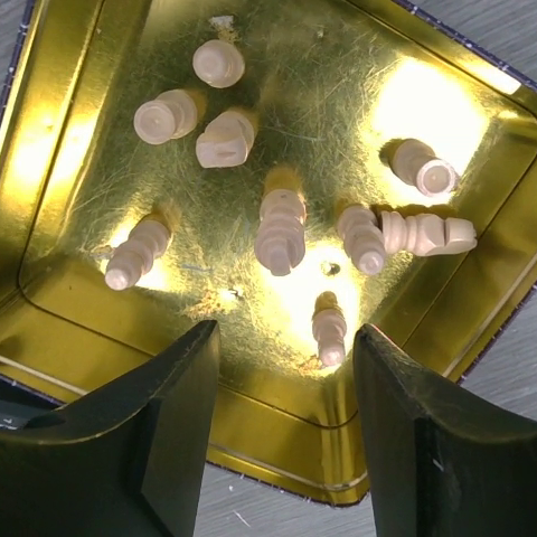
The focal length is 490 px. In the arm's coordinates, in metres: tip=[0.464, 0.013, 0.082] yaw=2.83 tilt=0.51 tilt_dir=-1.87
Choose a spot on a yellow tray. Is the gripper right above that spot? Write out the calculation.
Yellow tray: pixel (366, 77)
Going straight down, the gripper lands at: (286, 263)
Gap right in the picture ≈ 0.030 m
Gap up in the picture ≈ 0.075 m
Picture right, in the arm's axes = (cos(yaw), sin(yaw)) = (cos(2.83), sin(2.83)) = (-0.952, 0.307)
Picture up, in the arm's axes = (-sin(yaw), cos(yaw)) = (-0.307, -0.952)
Move = gap right × picture right + gap up × picture up = 0.030 × (-0.952, 0.307) + 0.075 × (-0.307, -0.952) = (-0.052, -0.062) m
Goal = tip + move = (0.464, 0.013) + (-0.052, -0.062) = (0.412, -0.049) m
Distance to move = √((-0.052)² + (-0.062)²) = 0.081 m
Lined up (within 0.02 m)? 0.081 ≥ 0.02, so no
